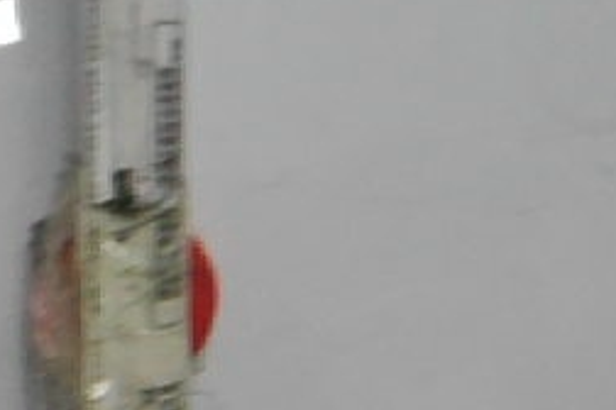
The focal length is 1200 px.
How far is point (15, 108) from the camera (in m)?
0.197
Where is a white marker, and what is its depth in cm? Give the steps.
Position in the image: (133, 264)
Edges: (79, 278), (189, 278)
Size in pixels = 189 − 79 = 110 px
Physical size ≈ 1.6 cm
Distance = focal length × physical size / size in pixels = 1200 × 1.6 / 110 = 17.5 cm
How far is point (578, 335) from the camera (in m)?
0.239
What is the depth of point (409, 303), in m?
0.225
